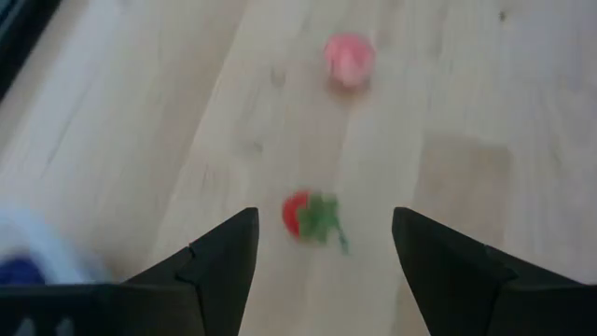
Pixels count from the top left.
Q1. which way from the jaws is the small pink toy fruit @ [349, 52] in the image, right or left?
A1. right

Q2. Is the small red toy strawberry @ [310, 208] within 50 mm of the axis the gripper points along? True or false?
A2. true

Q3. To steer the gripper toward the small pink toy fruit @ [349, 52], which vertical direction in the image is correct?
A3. up

